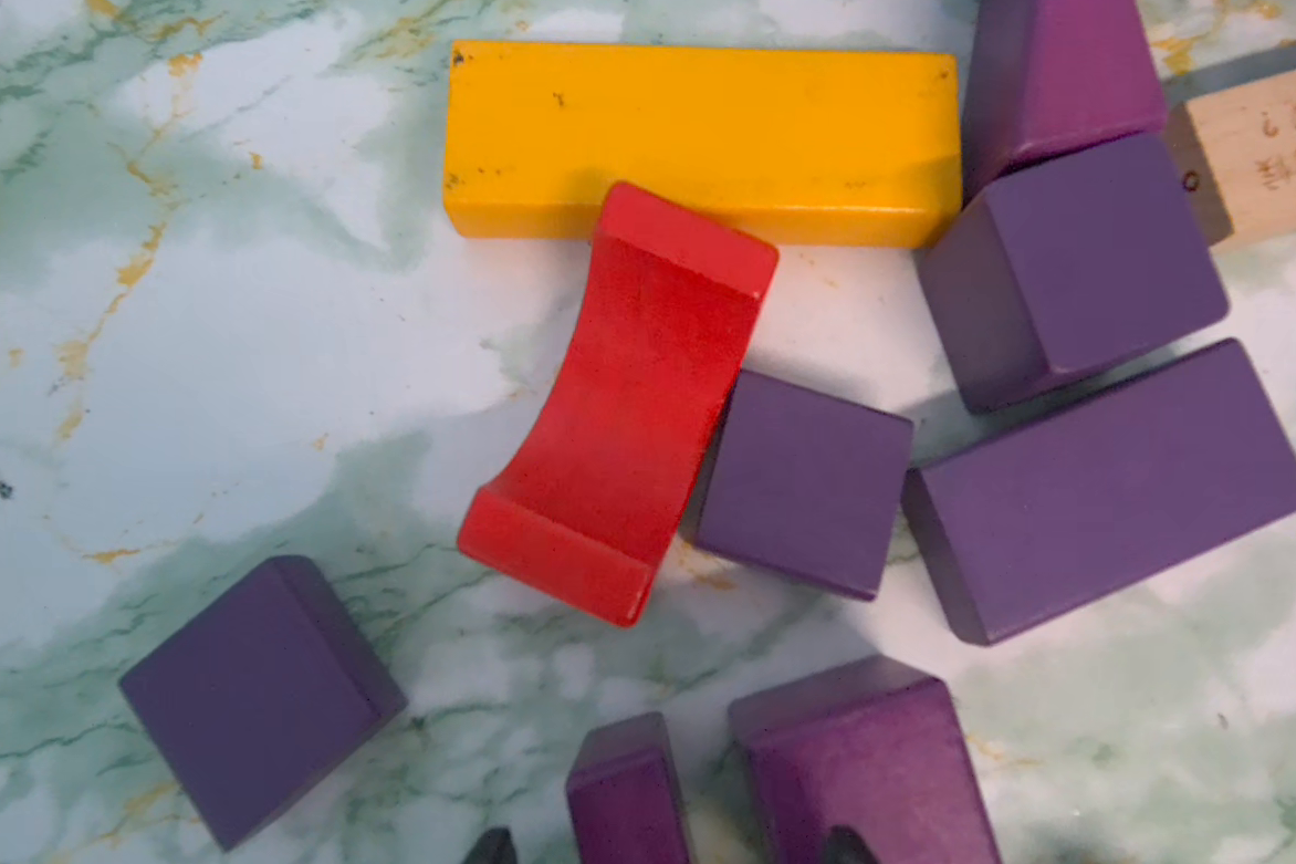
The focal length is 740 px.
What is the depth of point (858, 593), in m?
0.120
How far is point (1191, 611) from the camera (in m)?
0.135
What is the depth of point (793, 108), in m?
0.132
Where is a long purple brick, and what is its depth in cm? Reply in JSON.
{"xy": [622, 784], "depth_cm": 10.2}
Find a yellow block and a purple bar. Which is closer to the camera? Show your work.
Yellow block: pixel (798, 144), depth ~ 13.1 cm
Purple bar: pixel (857, 757), depth ~ 10.3 cm
Comparison: 10.3 < 13.1
Closer to the camera: purple bar
